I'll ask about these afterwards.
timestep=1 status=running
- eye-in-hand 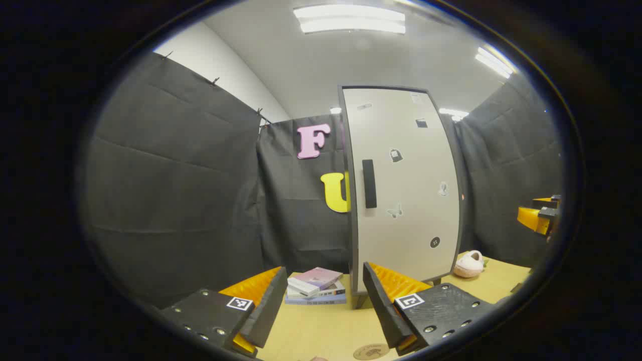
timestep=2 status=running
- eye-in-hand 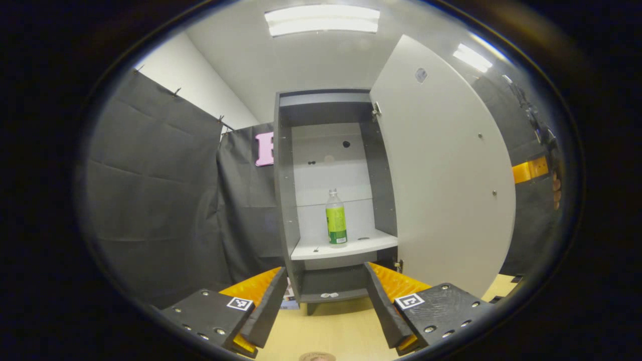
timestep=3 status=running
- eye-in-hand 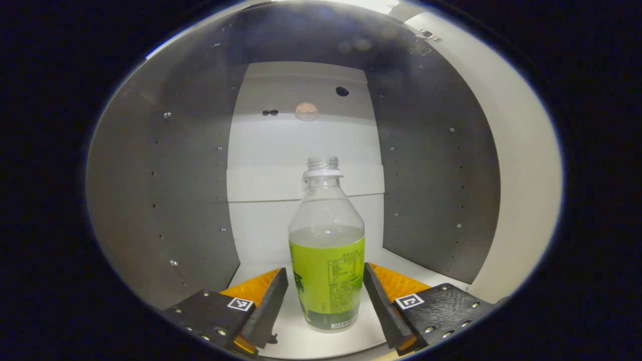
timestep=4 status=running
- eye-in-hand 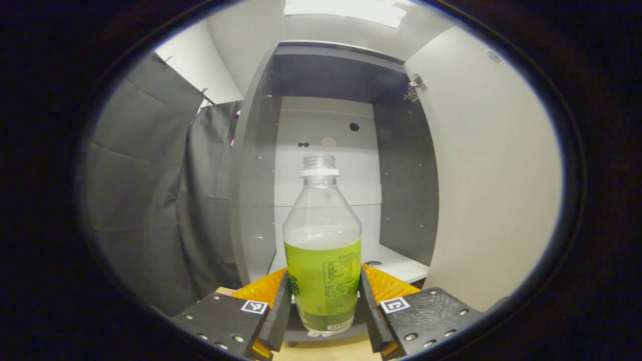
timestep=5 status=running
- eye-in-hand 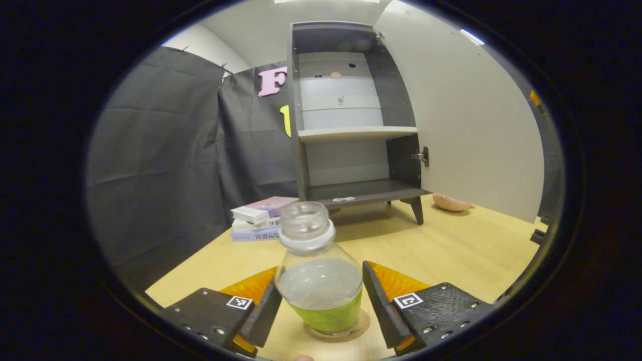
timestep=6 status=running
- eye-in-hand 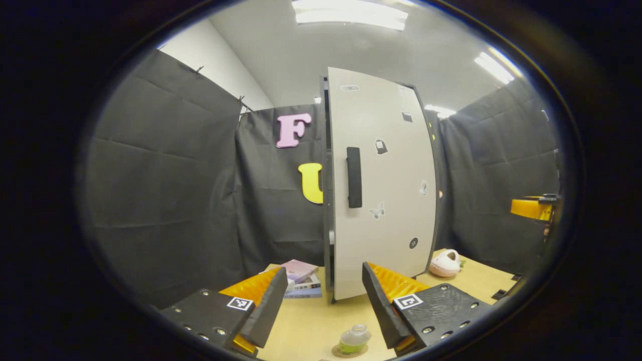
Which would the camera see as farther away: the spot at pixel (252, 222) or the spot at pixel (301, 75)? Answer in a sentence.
Comparing how far the spot at pixel (252, 222) and the spot at pixel (301, 75) are from the camera, the farther is the spot at pixel (301, 75).
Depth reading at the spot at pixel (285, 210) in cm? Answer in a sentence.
In camera coordinates, the spot at pixel (285, 210) has a depth of 110.3 cm.
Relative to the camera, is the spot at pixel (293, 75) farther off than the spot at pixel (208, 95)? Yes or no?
yes
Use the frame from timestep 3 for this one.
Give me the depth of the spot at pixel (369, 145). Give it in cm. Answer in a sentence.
The photo places the spot at pixel (369, 145) at a depth of 39.4 cm.
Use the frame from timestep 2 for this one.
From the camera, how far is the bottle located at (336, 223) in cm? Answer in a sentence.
The bottle located at (336, 223) has a depth from the camera of 53.3 cm.
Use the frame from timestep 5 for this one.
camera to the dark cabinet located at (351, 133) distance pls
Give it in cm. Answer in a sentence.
The dark cabinet located at (351, 133) is at a depth of 40.6 cm.
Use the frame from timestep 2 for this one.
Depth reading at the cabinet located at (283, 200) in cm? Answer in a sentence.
Relative to the camera, the cabinet located at (283, 200) sits at a depth of 49.5 cm.
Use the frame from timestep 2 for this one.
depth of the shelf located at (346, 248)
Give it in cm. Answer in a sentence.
The camera is separated from the shelf located at (346, 248) by 50.5 cm.
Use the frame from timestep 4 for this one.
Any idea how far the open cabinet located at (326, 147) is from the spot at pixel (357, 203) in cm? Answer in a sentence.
The distance separating the open cabinet located at (326, 147) and the spot at pixel (357, 203) is roughly 24.8 cm.
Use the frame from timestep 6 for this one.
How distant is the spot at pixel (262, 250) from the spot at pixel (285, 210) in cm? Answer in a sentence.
The distance separating the spot at pixel (285, 210) and the spot at pixel (262, 250) is roughly 40.1 cm.
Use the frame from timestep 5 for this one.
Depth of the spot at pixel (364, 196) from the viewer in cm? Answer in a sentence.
In camera coordinates, the spot at pixel (364, 196) has a depth of 45.4 cm.
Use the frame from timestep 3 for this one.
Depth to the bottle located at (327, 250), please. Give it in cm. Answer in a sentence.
From the lens, the bottle located at (327, 250) is about 10.2 cm away.
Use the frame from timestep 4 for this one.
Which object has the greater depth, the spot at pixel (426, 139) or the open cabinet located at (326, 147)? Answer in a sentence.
Measured from the camera, the farther of the spot at pixel (426, 139) and the open cabinet located at (326, 147) is the open cabinet located at (326, 147).
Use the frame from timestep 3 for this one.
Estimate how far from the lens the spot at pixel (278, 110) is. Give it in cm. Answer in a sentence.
The distance between the lens and the spot at pixel (278, 110) is 34.7 cm.
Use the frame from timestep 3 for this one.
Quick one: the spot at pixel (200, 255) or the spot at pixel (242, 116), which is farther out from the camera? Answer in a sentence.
Looking at the spot at pixel (242, 116) and the spot at pixel (200, 255), the one further back is the spot at pixel (242, 116).
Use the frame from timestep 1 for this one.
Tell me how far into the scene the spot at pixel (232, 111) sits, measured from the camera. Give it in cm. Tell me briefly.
The depth of the spot at pixel (232, 111) is 102.5 cm.
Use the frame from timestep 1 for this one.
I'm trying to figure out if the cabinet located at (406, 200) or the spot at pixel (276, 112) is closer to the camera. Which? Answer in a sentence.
Comparing the cabinet located at (406, 200) with the spot at pixel (276, 112), the nearer to the camera is the cabinet located at (406, 200).
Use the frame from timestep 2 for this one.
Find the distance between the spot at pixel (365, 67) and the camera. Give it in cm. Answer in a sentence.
Looking through the camera, the spot at pixel (365, 67) is about 186.1 cm away.
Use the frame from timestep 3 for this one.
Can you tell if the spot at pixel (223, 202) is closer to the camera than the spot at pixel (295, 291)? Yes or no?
no
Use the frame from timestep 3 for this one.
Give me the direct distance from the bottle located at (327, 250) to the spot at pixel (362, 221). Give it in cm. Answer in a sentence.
distance from the bottle located at (327, 250) to the spot at pixel (362, 221) is roughly 4.3 cm
